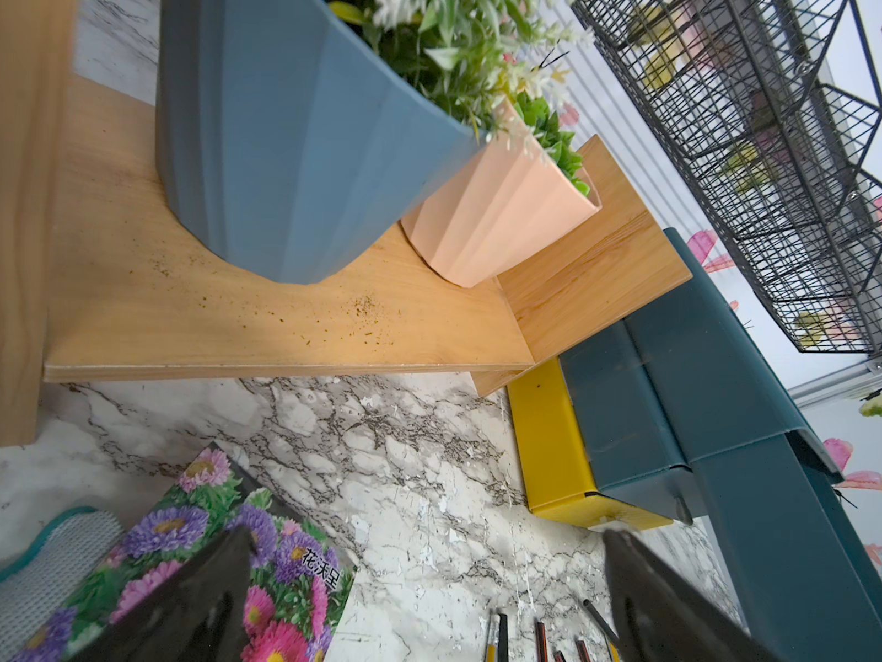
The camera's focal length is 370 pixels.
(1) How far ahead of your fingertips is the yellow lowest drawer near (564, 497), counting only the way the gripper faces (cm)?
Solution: 18.1 cm along the approach axis.
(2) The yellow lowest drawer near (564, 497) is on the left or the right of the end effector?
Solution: Right!
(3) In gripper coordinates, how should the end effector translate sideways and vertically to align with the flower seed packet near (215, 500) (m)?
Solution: In the tool frame, pointing the fingers straight at the flower seed packet near (215, 500) calls for a shift of 0.104 m to the left and 0.063 m down.
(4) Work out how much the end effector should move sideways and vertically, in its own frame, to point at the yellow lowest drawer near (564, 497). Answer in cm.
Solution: It's 12.9 cm to the right and 19.0 cm down in the gripper's frame.
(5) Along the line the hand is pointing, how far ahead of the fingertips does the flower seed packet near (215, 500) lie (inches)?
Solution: The flower seed packet near (215, 500): 2.7 in.
